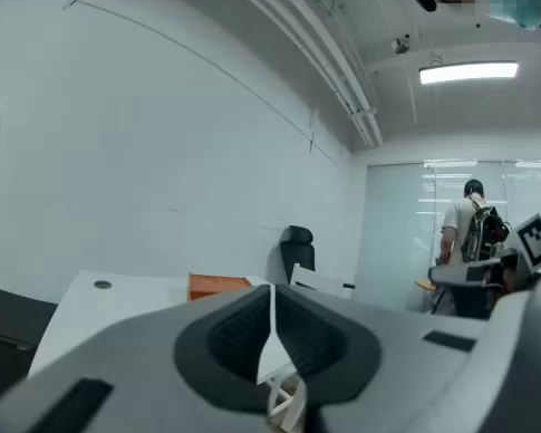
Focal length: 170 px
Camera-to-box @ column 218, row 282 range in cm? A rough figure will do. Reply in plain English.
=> The camera is 63cm from the box @ column 218, row 282.
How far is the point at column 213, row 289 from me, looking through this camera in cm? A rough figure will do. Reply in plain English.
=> Somewhere near 57cm.
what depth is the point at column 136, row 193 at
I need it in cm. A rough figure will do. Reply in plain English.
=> About 75cm.
